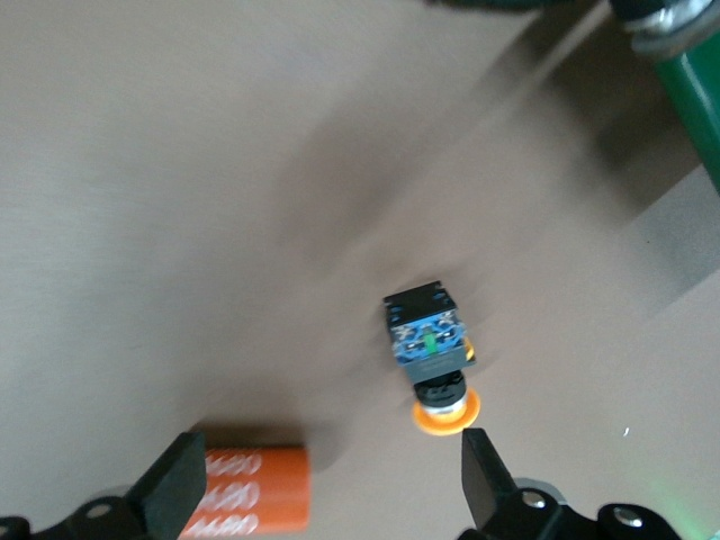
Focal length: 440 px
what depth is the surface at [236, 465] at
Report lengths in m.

0.245 meters

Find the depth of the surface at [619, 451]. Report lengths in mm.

323 millimeters

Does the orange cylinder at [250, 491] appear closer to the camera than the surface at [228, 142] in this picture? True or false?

False

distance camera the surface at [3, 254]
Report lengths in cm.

19.3 centimeters

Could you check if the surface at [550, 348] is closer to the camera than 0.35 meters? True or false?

True

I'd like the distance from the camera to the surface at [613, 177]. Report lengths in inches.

8.5 inches

